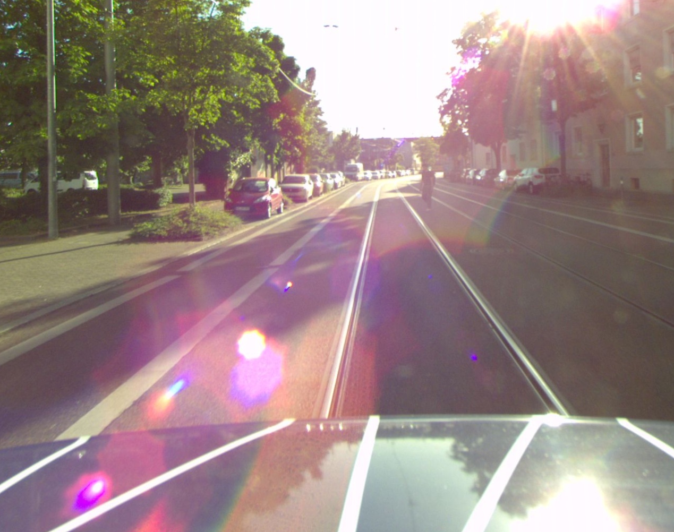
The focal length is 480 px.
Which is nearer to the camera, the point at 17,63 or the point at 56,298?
the point at 56,298

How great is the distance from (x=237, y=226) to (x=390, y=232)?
15.9 feet

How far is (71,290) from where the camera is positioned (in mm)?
8064

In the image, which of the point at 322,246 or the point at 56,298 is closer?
the point at 56,298

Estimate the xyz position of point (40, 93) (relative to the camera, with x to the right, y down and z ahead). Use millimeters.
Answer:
(-8148, -4798, 13418)

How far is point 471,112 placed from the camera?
34498mm

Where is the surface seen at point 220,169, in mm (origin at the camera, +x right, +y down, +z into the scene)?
(-5729, -4882, 24269)

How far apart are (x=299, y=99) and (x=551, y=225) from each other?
13965mm

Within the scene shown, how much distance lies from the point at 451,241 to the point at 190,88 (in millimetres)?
7411

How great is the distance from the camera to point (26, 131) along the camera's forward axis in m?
13.1

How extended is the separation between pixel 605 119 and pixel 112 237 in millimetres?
23791

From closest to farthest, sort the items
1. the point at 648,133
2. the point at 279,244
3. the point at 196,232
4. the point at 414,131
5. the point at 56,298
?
1. the point at 56,298
2. the point at 279,244
3. the point at 196,232
4. the point at 648,133
5. the point at 414,131

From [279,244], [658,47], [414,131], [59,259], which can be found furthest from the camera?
[414,131]

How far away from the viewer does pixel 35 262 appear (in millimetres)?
9999

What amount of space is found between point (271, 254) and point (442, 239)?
3959 mm

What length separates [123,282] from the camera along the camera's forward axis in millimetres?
8621

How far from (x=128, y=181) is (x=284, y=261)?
170 feet

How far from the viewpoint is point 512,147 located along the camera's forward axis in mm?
41985

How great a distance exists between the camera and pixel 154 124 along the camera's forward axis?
20.3 m

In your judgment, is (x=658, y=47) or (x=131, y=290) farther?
(x=658, y=47)

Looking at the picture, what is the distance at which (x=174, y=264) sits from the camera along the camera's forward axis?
10.0 m

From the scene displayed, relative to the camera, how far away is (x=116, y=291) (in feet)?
26.2

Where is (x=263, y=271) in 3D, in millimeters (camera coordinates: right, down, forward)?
(-1242, 51, 8739)
